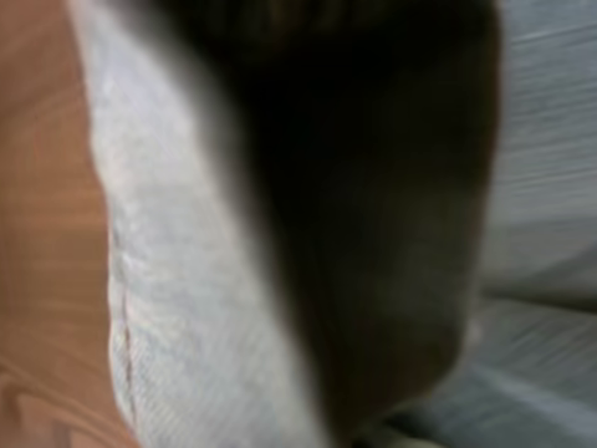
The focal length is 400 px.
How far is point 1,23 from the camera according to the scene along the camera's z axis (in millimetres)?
392

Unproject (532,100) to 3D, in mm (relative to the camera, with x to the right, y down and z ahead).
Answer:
(102, -54, 183)

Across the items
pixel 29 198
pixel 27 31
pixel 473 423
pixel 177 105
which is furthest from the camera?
pixel 29 198

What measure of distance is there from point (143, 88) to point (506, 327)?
19.1cm

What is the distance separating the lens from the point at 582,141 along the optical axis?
6.98 inches

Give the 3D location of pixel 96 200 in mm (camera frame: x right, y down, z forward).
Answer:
(-183, -21, 352)

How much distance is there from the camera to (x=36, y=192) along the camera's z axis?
15.83 inches

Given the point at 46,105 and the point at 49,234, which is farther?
the point at 49,234

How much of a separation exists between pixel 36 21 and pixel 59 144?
0.118 m

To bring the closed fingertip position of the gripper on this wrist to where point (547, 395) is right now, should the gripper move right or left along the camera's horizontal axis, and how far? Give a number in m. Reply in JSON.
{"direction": "right", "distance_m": 0.120}

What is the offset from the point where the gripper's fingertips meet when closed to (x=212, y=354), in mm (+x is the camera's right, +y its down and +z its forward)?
(-7, -14, -30)

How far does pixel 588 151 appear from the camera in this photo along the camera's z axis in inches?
6.95

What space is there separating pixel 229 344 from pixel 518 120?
6.97 inches

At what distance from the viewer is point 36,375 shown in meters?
0.462

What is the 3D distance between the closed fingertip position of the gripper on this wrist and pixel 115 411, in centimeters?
37.2

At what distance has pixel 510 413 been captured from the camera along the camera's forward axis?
19.9cm

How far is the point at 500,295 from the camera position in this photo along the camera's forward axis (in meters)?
0.195

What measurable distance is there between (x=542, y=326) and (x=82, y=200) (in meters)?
0.364

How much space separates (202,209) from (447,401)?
7.76 inches

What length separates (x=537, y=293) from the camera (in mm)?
189

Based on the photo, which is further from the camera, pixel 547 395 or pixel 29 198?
pixel 29 198

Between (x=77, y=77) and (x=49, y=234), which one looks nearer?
(x=77, y=77)

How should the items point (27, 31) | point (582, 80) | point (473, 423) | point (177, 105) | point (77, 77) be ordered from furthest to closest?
point (27, 31), point (77, 77), point (473, 423), point (582, 80), point (177, 105)

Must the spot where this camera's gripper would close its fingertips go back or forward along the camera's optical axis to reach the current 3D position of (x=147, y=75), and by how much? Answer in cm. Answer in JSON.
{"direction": "back", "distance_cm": 2.8}

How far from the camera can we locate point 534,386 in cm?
19.3

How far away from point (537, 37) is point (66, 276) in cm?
42.5

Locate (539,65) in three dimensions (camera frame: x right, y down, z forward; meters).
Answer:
(0.103, -0.068, 0.180)
